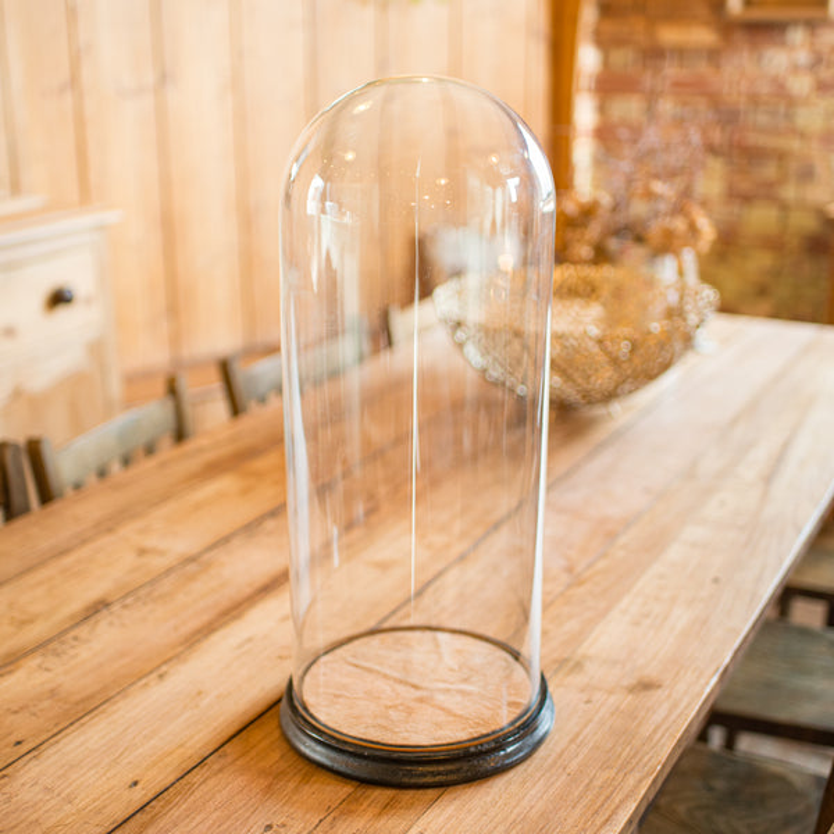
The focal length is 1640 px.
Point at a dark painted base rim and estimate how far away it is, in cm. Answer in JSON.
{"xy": [414, 756], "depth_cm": 142.8}
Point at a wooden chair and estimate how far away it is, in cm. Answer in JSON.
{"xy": [110, 442], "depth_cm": 205.7}
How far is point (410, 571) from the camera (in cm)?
170.9
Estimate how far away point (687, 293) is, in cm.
224.4
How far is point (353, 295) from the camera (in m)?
1.583
